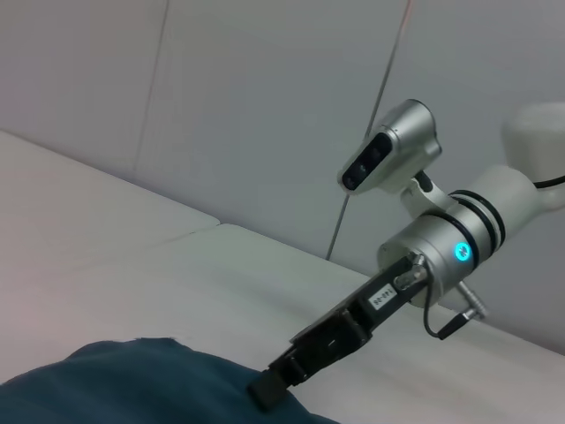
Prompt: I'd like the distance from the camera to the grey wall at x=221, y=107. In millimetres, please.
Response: 895 mm

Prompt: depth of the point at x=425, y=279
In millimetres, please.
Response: 404 mm

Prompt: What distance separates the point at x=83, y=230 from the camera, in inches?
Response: 26.9 in

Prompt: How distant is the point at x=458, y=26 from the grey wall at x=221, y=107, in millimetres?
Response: 382 mm

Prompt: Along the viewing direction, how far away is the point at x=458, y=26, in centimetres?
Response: 76.0 cm

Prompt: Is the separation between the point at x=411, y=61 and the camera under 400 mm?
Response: no

